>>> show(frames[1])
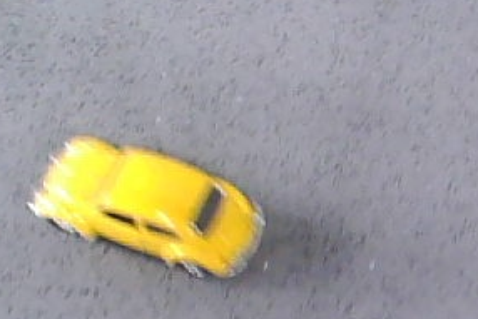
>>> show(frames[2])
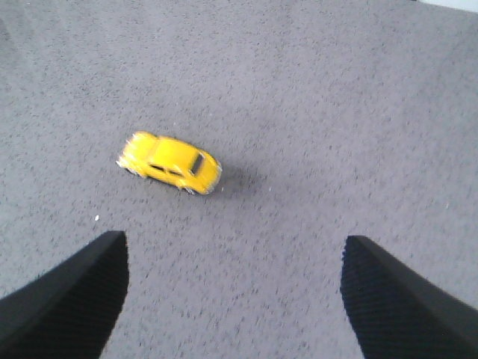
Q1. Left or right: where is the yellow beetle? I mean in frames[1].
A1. Left.

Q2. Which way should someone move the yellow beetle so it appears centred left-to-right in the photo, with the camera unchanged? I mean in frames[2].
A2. Right.

